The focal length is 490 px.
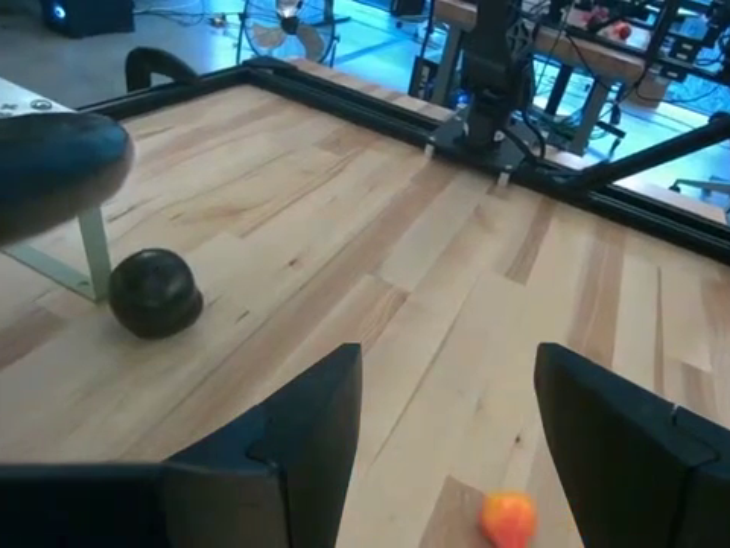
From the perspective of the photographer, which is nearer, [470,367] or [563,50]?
[470,367]

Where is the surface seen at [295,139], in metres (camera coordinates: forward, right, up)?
(0.652, -0.088, 0.175)

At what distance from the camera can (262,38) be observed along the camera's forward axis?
353.4 centimetres

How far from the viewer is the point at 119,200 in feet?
1.583

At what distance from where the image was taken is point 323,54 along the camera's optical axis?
353.6cm

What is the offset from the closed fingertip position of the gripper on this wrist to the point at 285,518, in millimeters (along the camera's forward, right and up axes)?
(-50, -30, -8)

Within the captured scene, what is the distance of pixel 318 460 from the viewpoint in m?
0.070

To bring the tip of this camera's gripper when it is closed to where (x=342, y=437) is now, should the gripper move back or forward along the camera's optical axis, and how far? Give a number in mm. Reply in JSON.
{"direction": "back", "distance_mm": 24}

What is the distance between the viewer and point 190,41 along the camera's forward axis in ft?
12.924

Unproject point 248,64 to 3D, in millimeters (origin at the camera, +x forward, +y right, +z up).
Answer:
(790, -179, 327)

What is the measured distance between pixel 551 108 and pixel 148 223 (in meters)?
3.173

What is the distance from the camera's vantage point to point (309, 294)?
41.6 cm

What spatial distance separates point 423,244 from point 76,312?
0.302 meters

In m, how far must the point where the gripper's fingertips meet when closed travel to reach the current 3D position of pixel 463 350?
0.290

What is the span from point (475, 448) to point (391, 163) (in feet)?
1.368

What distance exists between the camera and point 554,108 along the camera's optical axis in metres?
3.097

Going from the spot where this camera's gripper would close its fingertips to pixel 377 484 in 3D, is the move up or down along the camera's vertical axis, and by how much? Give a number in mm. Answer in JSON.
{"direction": "down", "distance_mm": 105}

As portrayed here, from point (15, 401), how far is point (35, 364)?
0.092 feet

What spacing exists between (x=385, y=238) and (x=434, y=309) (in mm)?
110

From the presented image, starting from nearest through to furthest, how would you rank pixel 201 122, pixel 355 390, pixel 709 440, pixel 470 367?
pixel 709 440, pixel 355 390, pixel 470 367, pixel 201 122

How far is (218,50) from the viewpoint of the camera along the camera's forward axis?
3889mm

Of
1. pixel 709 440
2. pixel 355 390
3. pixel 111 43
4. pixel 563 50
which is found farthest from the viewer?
pixel 111 43

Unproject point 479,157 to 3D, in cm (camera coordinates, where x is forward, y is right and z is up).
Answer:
(64.8, 15.4, 15.5)

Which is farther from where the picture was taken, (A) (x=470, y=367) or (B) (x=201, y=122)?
(B) (x=201, y=122)

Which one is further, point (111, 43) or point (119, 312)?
point (111, 43)

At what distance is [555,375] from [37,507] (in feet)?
0.261

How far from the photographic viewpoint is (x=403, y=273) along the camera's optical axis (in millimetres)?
459
